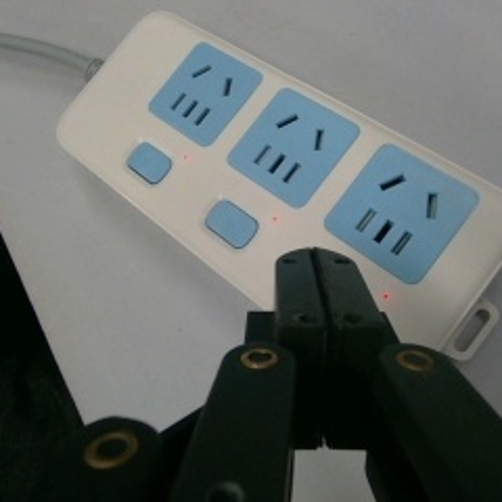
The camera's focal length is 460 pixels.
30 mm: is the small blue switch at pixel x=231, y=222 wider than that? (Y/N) N.
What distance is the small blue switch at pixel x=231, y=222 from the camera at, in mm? About 150 mm.
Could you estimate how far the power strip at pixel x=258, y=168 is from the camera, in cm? Looks like 15 cm.
